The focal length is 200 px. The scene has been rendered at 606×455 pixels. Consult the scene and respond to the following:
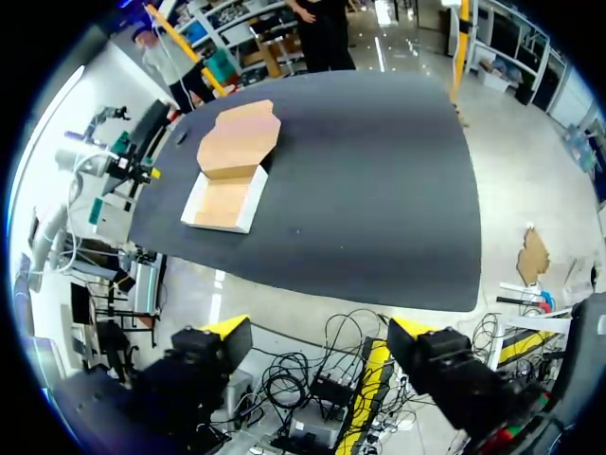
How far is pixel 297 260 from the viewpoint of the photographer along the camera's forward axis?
13.87 inches

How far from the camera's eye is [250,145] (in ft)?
1.27

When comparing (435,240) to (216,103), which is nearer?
(435,240)

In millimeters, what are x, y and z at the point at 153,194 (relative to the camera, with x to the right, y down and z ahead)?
(-644, -193, 570)

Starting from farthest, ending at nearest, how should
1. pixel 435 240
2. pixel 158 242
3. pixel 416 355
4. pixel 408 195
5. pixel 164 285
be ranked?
1. pixel 164 285
2. pixel 158 242
3. pixel 408 195
4. pixel 435 240
5. pixel 416 355

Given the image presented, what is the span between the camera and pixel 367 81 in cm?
44.1

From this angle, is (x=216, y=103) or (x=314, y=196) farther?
(x=216, y=103)

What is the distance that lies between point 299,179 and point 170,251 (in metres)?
0.41

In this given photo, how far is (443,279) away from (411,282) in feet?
0.20

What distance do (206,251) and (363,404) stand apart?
1063 mm

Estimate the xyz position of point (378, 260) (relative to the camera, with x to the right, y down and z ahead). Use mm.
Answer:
(102, 27, 318)

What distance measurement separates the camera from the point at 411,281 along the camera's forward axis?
29.6 centimetres

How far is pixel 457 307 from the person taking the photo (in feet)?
0.86

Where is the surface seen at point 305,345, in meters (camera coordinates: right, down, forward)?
(-0.060, 0.528, 0.936)

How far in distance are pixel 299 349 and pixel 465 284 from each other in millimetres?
893

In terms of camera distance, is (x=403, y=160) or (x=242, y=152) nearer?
(x=403, y=160)

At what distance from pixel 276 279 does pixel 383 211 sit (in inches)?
8.97

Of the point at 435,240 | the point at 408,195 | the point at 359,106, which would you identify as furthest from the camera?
the point at 359,106

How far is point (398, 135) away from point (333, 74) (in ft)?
1.22

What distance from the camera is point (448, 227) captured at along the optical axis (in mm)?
298

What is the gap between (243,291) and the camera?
1198 millimetres

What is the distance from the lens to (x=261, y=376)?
93.2 centimetres

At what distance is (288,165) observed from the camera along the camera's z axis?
16.24 inches
